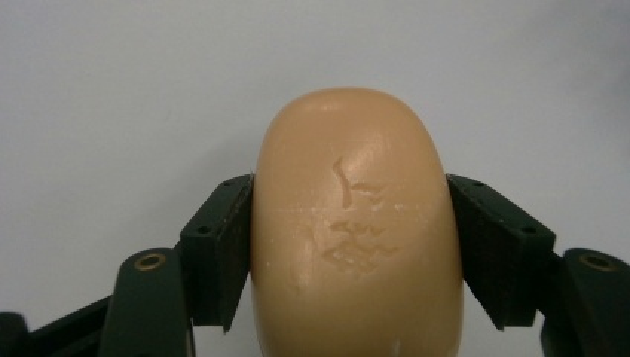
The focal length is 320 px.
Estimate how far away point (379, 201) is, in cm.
8.0
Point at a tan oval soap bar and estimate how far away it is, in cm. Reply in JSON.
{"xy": [357, 267], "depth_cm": 7.3}
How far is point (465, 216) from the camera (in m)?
0.09
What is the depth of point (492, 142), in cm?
17.9
